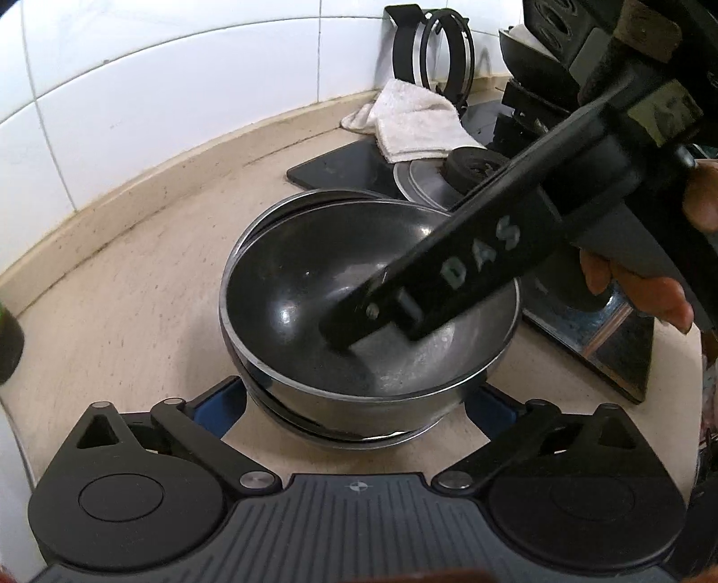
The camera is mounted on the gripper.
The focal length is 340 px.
Operator: Distance between the spot at pixel 611,184 and the spot at pixel 421,99 please
Measure in cm. Return JSON.
Robot: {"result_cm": 44.3}
Operator: I'm trying to tell which is farther from the camera, the spot at pixel 504,463 or the spot at pixel 165,75. Return JSON.
Robot: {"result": "spot at pixel 165,75"}
Operator: So how far away from us is the spot at pixel 611,184 in this picture, in cm? Return JSON.
Robot: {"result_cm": 5.4}
Operator: From this vantage point, how far off is the spot at pixel 560,390, in cm? Return JSON.
Robot: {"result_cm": 19.7}
Operator: The spot at pixel 331,48 — depth, in cm? Return JSON.
Robot: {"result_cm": 34.6}
